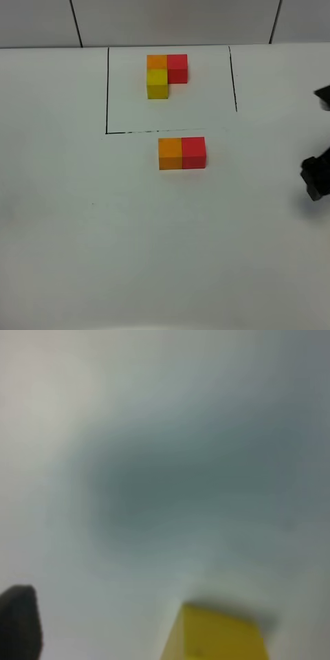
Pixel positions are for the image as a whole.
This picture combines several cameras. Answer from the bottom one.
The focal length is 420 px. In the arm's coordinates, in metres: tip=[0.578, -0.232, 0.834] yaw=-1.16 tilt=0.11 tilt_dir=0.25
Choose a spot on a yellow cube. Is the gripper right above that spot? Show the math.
Yellow cube: at (216, 636)
Where the gripper would land: (174, 518)
Offset right in the picture ≈ 0.020 m
Offset up in the picture ≈ -0.057 m
Picture right, in the arm's axes = (cos(yaw), sin(yaw)) = (cos(-1.16), sin(-1.16)) = (0.399, -0.917)
Picture up, in the arm's axes = (-sin(yaw), cos(yaw)) = (0.917, 0.399)
Move = offset right × picture right + offset up × picture up = 0.020 × (0.399, -0.917) + (-0.057) × (0.917, 0.399) = (-0.044, -0.041) m
Target = tip + move = (0.578, -0.232) + (-0.044, -0.041) = (0.534, -0.273) m
Distance to move = √((-0.044)² + (-0.041)²) = 0.060 m
Lined up (within 0.02 m)? 0.060 ≥ 0.02, so no
